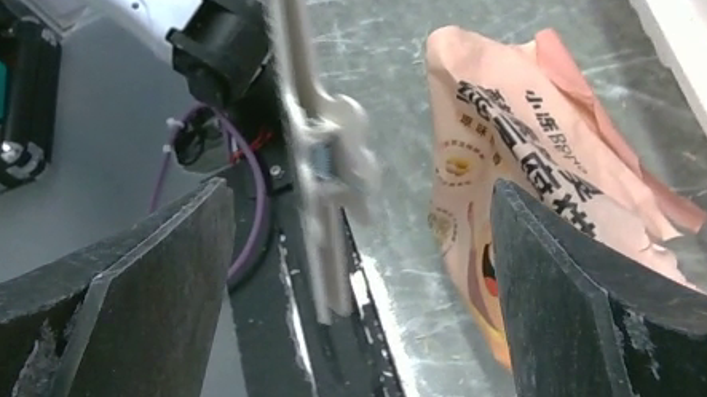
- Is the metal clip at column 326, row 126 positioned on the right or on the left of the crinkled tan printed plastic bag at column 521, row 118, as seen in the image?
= left
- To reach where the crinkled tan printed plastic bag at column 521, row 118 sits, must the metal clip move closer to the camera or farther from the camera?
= farther
